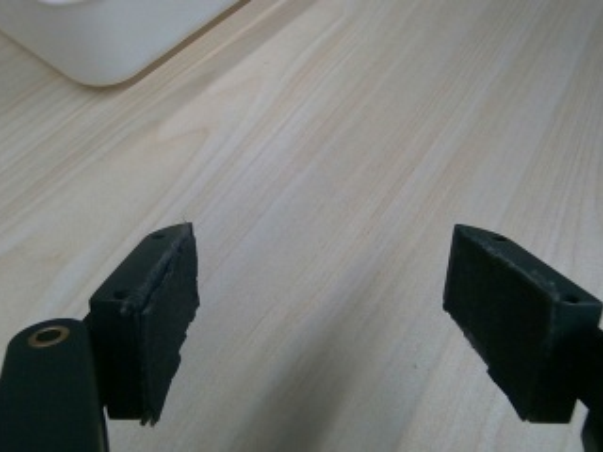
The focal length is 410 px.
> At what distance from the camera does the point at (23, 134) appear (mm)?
179 mm
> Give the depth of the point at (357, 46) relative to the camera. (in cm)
22 cm
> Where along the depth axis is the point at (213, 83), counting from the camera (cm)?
20 cm
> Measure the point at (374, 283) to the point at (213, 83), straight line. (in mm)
125 mm
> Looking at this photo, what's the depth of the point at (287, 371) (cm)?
14 cm
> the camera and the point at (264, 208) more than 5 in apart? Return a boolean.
true
